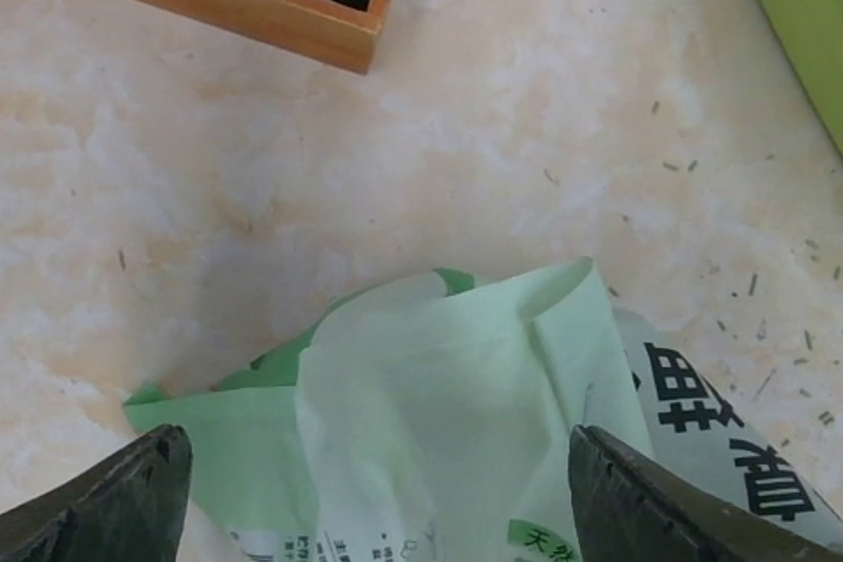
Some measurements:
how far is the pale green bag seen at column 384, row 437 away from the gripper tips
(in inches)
1.6 inches

